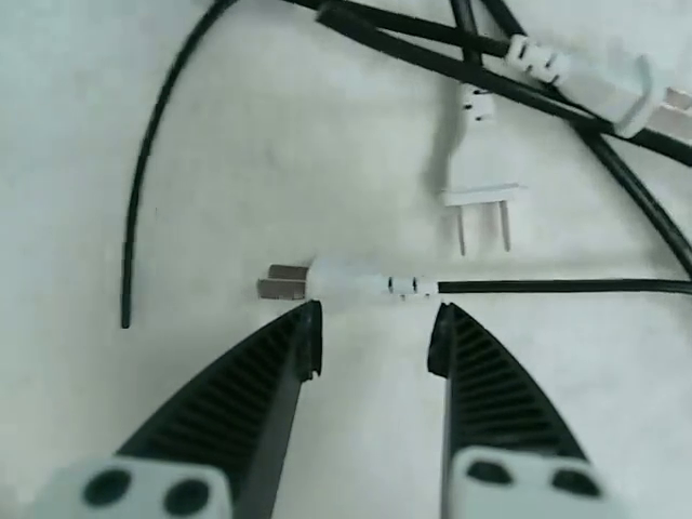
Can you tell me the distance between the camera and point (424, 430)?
164 mm

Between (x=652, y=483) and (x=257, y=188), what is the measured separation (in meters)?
0.155

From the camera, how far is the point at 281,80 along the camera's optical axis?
15.8 cm

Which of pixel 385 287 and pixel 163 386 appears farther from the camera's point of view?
pixel 163 386

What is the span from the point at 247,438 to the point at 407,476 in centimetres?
9.9

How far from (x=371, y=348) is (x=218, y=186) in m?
0.075

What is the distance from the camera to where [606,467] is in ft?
0.503

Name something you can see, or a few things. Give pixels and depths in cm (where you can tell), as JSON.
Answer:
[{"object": "white two-prong plug", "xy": [330, 279], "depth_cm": 15.7}, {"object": "loose cord", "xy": [137, 184]}]

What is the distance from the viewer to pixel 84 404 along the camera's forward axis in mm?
191

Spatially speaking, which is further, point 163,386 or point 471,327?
point 163,386

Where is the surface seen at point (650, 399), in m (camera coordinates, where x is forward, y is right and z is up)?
(0.148, 0.093, -0.044)

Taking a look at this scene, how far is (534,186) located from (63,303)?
0.172 m

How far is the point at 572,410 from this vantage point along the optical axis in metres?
0.153

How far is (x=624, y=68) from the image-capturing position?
13.2cm

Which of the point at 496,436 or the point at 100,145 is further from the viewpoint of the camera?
the point at 100,145

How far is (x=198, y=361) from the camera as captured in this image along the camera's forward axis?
7.01 inches

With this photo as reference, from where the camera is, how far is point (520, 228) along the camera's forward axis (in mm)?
149

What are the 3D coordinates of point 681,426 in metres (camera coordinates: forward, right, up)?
(0.147, 0.102, -0.052)
